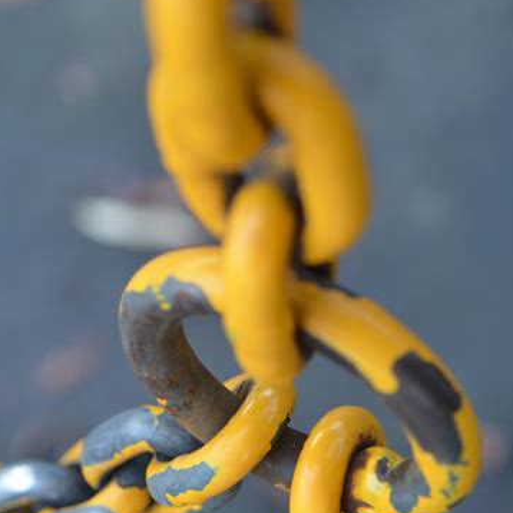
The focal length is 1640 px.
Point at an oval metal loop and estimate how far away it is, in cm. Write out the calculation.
Pixel: (338, 340)
Endpoints: (123, 294), (479, 466)
Size in pixels = sqrt((479 - 123)^2 + (466 - 294)^2) = 395 px
Physical size ≈ 8.0 cm
Distance = focal length * physical size / size in pixels = 1640 * 8.0 / 395 = 33.2 cm
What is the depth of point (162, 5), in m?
0.262
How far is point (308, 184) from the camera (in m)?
0.286
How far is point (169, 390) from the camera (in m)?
0.368
